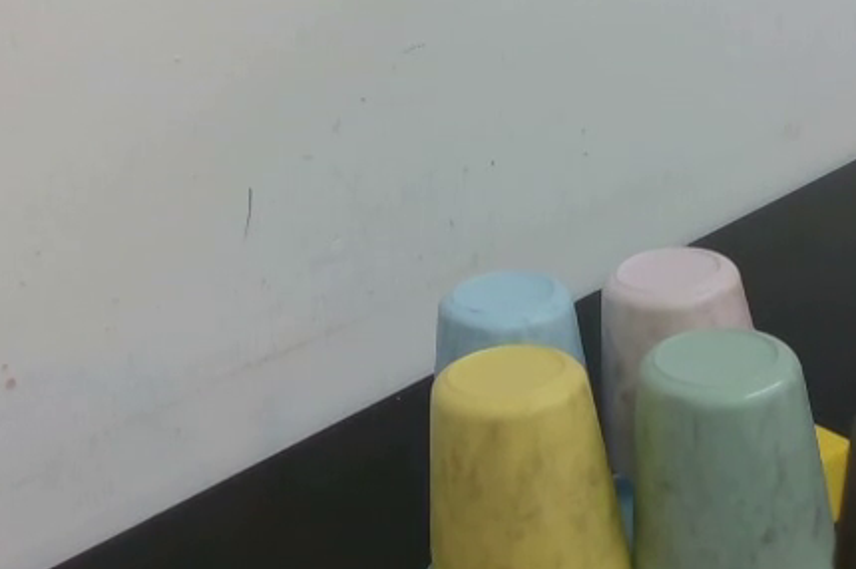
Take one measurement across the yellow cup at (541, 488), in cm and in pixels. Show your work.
True span: about 6.1 cm
Endpoints: (431, 492), (612, 486)
Span in pixels = sqrt((612 - 431)^2 + (492 - 486)^2) = 181 px
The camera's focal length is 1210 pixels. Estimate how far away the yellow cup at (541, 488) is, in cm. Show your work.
Distance = focal length * true span / span in pixels = 1210 * 6.1 / 181 = 40.8 cm
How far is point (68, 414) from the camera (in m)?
0.600
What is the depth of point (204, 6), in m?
0.606
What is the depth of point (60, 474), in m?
0.602
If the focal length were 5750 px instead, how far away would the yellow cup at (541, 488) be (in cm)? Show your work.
Distance = focal length * true span / span in pixels = 5750 * 6.1 / 181 = 193.8 cm
